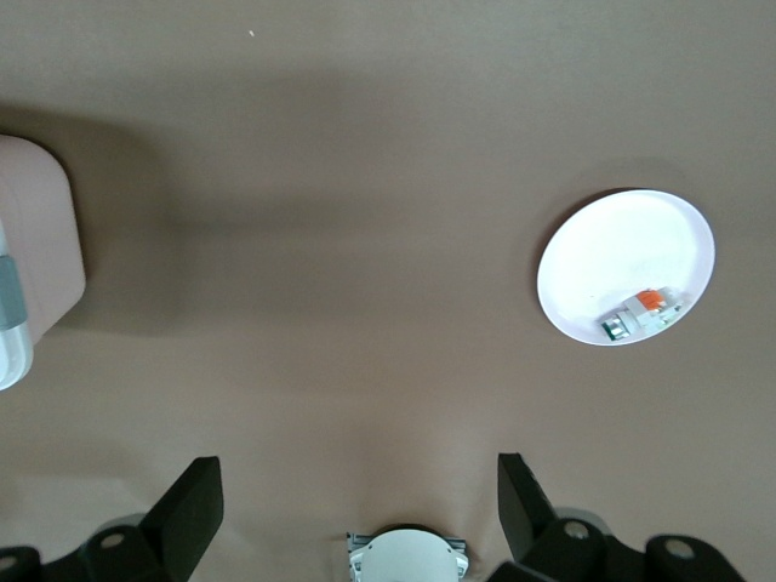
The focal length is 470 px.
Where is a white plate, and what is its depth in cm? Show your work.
Position in the image: (634, 241)
Edge pixels: (545, 312), (706, 223)
Span in the image = √((706 − 545)² + (312 − 223)²) = 184 px
Actual span ≈ 18.7 cm
Distance = focal length × actual span / span in the image = 470 × 18.7 / 184 = 47.8 cm
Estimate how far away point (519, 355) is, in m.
0.580
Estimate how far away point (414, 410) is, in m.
0.626
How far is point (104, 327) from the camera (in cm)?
58.4
